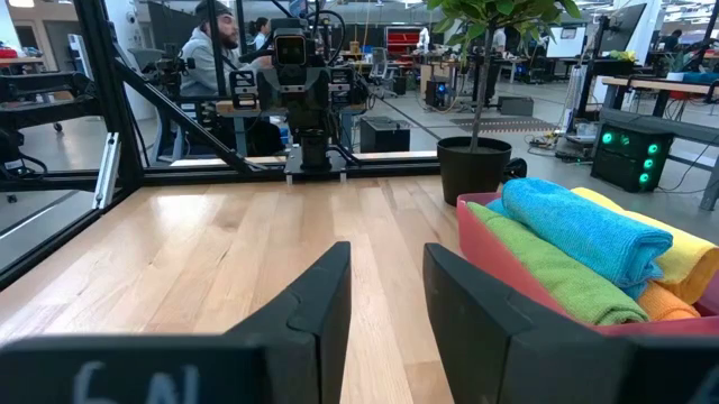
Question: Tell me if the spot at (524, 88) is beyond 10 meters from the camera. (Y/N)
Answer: N

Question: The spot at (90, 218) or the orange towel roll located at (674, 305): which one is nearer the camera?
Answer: The orange towel roll located at (674, 305)

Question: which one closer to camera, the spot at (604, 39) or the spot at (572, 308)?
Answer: The spot at (572, 308)

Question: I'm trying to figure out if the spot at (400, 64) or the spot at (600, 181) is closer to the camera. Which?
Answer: The spot at (600, 181)

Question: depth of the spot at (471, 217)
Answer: About 0.43 meters

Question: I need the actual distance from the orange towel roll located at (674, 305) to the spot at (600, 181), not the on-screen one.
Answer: About 3.11 meters

